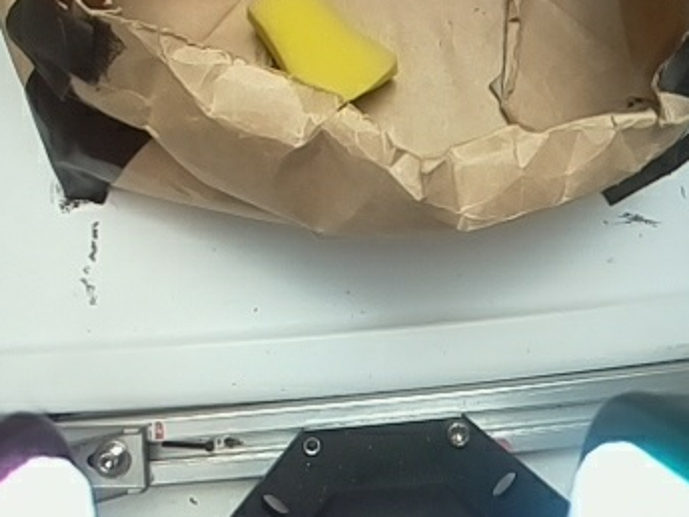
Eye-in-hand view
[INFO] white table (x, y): (362,302)
